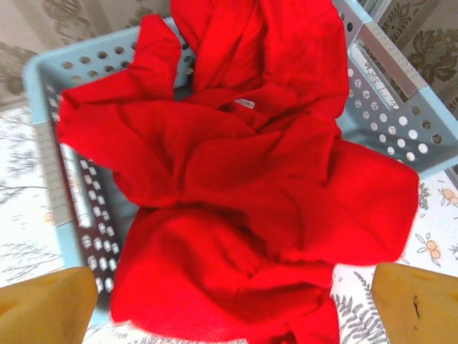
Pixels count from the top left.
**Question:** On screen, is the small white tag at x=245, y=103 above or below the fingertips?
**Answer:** above

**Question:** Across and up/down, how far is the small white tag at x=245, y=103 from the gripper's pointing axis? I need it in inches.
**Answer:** right 0.5 in, up 1.0 in

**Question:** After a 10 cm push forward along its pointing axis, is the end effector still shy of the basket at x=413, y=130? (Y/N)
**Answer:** Y

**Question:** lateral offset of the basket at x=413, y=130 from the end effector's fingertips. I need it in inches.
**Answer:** right 6.2 in

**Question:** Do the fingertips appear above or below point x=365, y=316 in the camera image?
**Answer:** above

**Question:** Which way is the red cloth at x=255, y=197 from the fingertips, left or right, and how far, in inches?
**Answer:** right 0.5 in

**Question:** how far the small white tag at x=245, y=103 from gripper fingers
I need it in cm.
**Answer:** roughly 16.7 cm

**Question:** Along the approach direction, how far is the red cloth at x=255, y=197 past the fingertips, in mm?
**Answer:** roughly 68 mm

